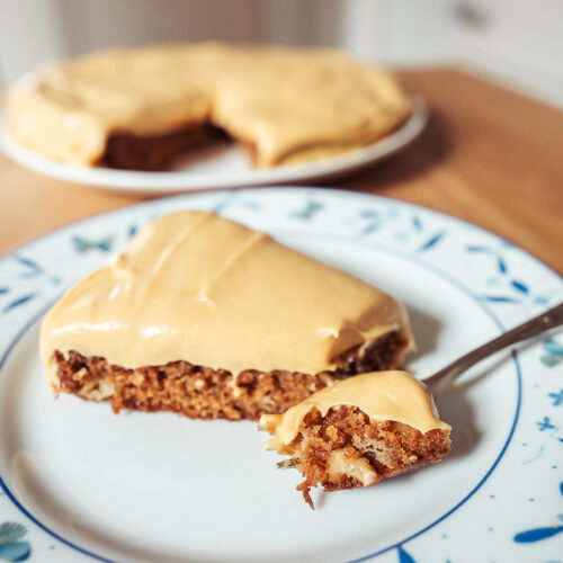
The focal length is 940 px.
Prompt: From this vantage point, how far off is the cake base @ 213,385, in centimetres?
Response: 30.1 centimetres

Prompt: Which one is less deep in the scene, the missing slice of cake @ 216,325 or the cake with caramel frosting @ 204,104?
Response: the missing slice of cake

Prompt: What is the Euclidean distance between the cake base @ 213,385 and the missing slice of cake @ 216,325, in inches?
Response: 0.8 inches

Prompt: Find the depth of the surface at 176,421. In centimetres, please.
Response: 30.3 centimetres

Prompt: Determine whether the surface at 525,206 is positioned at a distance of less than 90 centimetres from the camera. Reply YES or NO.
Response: YES

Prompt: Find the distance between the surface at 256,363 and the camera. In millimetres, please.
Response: 293 millimetres

